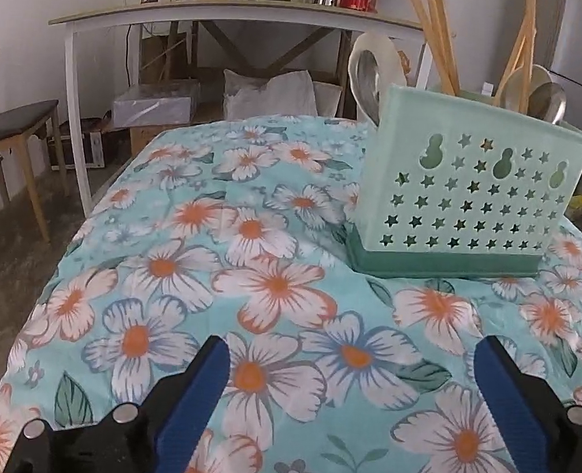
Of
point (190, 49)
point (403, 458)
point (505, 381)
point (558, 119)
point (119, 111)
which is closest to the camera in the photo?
point (505, 381)

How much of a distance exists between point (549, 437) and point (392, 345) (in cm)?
14.1

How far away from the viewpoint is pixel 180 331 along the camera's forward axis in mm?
187

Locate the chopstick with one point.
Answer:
(528, 6)

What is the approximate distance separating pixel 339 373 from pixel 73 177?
5.611 feet

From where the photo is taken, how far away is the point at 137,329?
7.17 inches

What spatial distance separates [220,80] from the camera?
1508mm

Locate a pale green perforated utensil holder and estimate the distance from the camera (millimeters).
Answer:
(469,197), 226 millimeters

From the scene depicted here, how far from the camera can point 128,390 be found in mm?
153

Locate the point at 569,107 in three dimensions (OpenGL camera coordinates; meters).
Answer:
(1.534, 0.771, -1.456)

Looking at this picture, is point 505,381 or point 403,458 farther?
point 403,458

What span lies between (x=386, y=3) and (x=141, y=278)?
2.162 meters

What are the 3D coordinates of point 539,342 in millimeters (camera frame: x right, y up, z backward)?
(171, -74, -196)

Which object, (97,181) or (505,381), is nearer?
(505,381)

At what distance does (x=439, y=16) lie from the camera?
0.644ft

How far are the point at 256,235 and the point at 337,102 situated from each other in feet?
4.495

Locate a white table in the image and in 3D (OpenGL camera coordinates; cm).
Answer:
(232, 15), at (-17.9, 58.9, -81.5)

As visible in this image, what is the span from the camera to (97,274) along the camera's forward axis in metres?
0.209

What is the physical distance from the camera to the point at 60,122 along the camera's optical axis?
1535mm

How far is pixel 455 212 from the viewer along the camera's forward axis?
234mm

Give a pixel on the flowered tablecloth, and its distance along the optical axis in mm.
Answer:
(290, 289), 220 mm
